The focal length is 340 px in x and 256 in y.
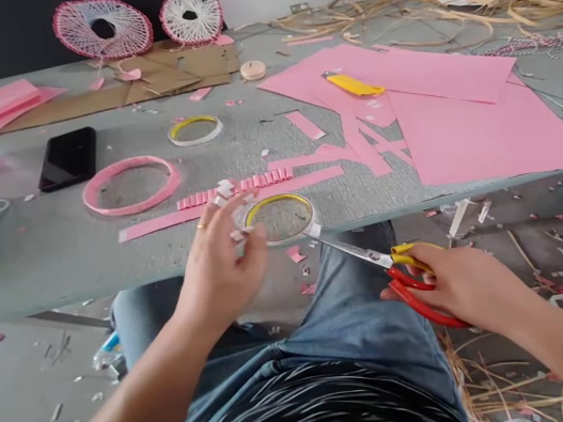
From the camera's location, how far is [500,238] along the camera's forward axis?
111.8cm

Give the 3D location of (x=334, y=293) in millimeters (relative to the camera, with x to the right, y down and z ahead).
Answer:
(89, 170, 571)

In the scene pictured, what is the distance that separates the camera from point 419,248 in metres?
0.33

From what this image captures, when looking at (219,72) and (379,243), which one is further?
(219,72)

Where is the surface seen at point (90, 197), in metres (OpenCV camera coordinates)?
(-0.257, -0.030, 0.523)

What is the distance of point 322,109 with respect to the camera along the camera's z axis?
1.721ft

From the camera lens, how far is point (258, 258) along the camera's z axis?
32.2 cm

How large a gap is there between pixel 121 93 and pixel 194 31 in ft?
0.90

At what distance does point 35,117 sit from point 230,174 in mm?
546

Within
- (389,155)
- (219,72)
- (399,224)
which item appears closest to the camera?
(389,155)

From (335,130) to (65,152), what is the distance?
473 mm

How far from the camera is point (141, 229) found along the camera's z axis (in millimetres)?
483

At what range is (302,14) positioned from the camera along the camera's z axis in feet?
2.55

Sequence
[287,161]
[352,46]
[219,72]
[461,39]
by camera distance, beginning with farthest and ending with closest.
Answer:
[219,72]
[352,46]
[461,39]
[287,161]

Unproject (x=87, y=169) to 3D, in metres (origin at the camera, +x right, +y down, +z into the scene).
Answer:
(-0.304, -0.093, 0.596)

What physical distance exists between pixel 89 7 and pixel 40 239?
0.70m

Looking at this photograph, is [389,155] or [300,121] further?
[300,121]

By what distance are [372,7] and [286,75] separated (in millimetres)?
402

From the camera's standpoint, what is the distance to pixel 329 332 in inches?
21.34

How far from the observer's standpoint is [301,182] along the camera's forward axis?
0.44 meters

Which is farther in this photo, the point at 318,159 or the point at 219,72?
the point at 219,72

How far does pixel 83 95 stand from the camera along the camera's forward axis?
772 millimetres

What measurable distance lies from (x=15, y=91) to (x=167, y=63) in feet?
1.20
